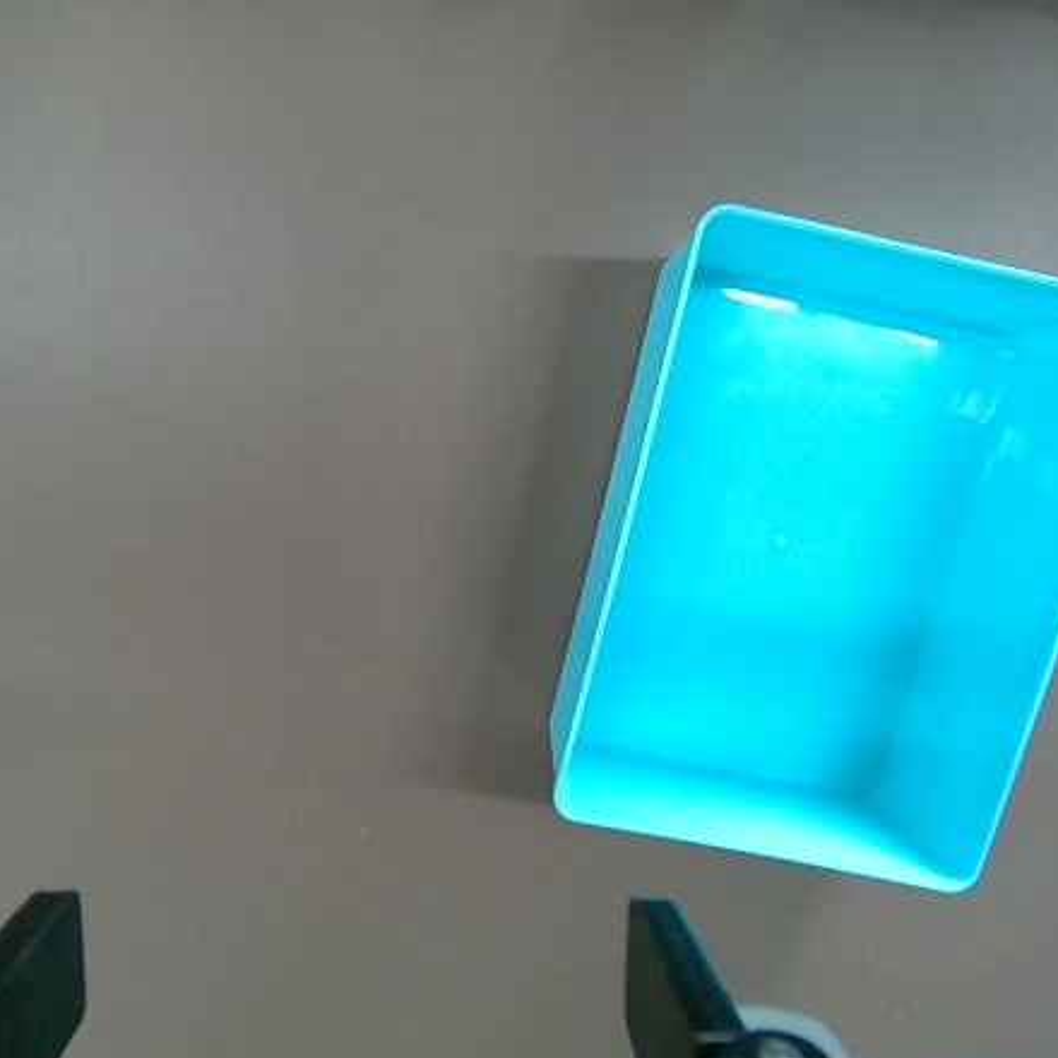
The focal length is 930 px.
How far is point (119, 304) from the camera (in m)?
0.54
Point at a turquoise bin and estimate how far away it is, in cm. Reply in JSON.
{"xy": [881, 431], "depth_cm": 55.9}
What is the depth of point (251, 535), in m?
0.57
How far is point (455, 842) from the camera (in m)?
0.61
